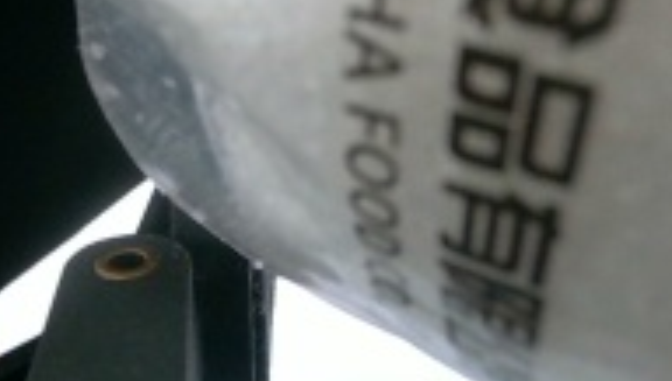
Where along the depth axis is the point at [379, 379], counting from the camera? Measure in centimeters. 28.2 cm
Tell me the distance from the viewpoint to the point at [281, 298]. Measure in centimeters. 32.7 cm
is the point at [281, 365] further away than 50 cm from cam No
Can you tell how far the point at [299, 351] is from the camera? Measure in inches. 12.0 in
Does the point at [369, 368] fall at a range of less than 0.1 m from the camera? No
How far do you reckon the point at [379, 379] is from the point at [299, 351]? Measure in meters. 0.038 m
